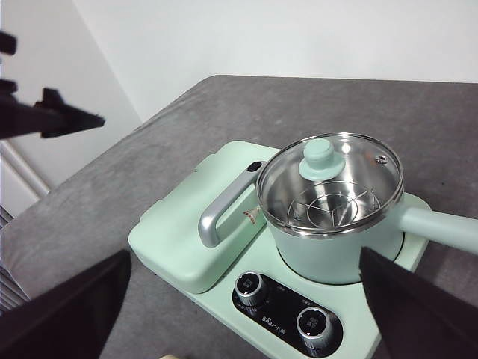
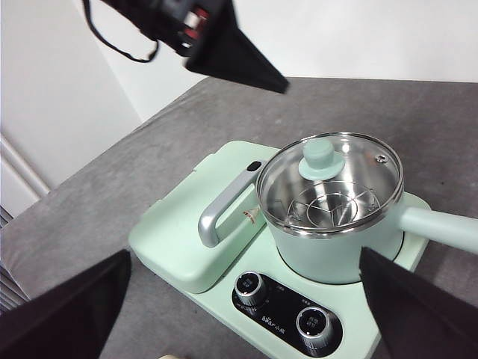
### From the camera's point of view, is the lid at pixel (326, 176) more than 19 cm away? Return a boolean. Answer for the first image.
true

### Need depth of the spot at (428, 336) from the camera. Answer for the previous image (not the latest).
8.3 cm

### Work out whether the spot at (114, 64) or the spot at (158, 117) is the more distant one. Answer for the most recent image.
the spot at (114, 64)

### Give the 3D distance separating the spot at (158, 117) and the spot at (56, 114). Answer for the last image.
70.8 cm

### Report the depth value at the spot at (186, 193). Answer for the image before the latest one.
52.5 cm

